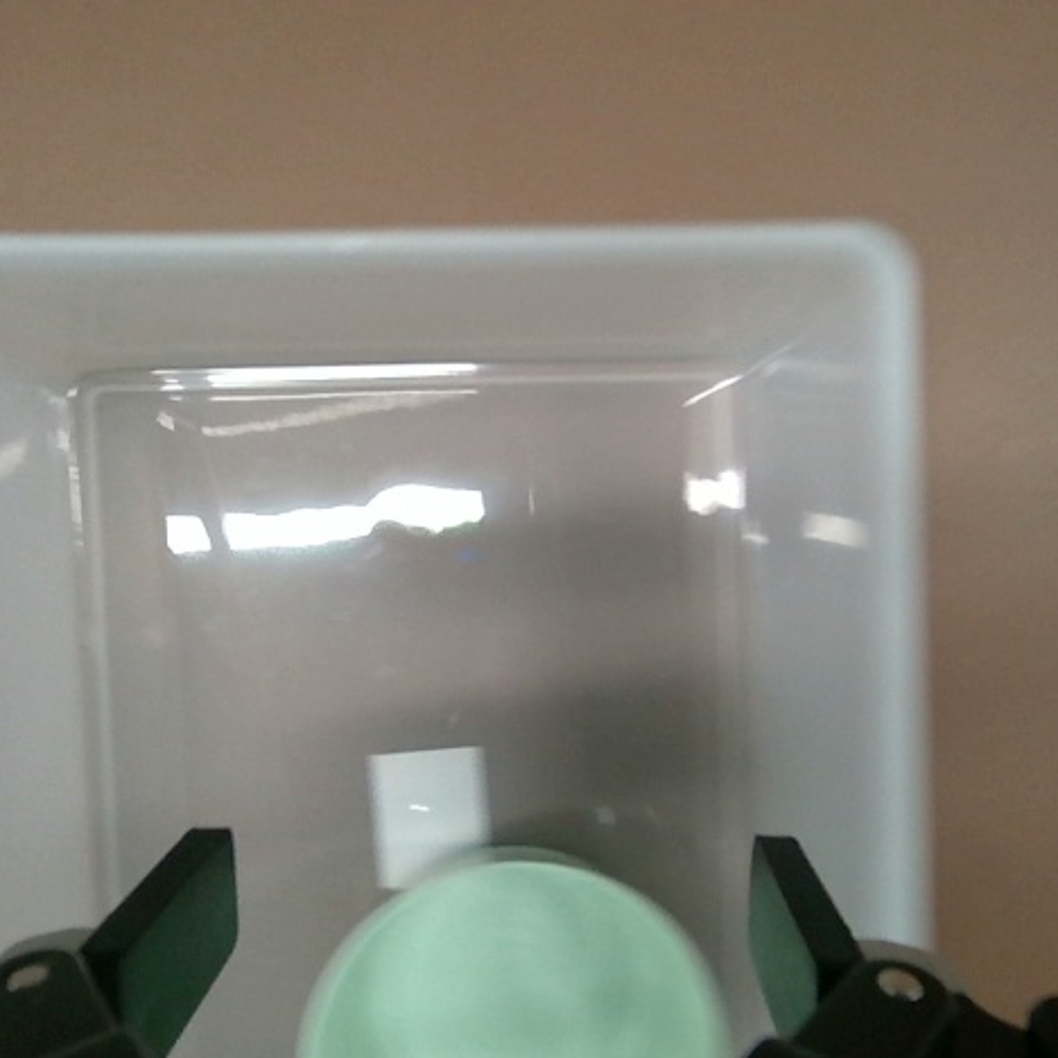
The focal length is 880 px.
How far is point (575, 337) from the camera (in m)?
0.273
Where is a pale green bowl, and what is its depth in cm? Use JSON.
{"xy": [507, 973], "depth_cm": 29.5}
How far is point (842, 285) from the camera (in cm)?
21.7
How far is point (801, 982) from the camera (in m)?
0.119
